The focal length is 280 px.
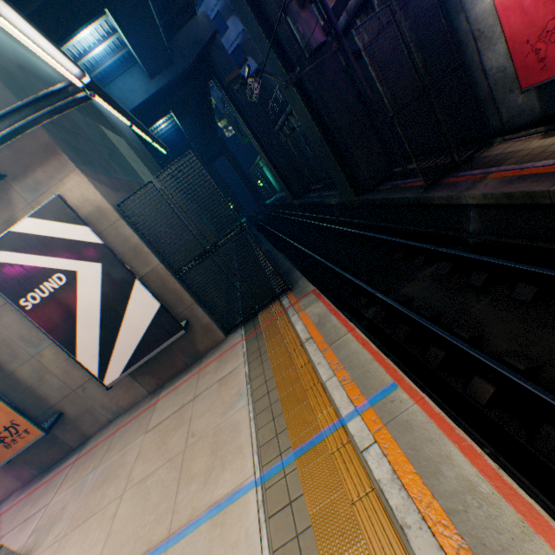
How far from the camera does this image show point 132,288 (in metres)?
7.03

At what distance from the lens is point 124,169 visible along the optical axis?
1087 cm

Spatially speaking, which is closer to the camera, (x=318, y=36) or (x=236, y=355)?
(x=236, y=355)

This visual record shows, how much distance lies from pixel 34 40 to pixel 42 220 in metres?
3.73

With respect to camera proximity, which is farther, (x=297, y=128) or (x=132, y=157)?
(x=297, y=128)

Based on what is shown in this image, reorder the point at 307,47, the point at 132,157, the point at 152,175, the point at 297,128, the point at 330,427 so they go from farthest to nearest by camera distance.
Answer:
the point at 297,128 → the point at 152,175 → the point at 132,157 → the point at 307,47 → the point at 330,427

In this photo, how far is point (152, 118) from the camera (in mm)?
23203

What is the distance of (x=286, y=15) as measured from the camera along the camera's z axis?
914cm

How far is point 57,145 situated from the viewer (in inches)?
266

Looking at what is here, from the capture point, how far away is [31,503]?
7.48 meters

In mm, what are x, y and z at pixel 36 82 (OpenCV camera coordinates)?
(-7222, -5843, 8328)

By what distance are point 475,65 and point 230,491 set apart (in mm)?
11563

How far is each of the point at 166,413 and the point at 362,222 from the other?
1100 cm

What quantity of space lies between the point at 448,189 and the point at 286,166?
62.2 feet

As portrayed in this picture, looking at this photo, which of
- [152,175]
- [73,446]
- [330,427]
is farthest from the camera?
[152,175]

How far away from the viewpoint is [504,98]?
7.64 m

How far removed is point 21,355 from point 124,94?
21281 millimetres

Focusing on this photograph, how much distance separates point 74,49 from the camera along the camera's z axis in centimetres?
1648

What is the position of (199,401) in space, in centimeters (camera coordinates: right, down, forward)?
(-183, 292, 655)

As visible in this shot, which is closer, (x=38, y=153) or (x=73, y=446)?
(x=38, y=153)

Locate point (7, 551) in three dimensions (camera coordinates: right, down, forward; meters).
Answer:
(-5.24, 5.32, 5.38)

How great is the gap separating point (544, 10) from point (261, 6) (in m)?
9.49

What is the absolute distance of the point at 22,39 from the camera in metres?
3.68
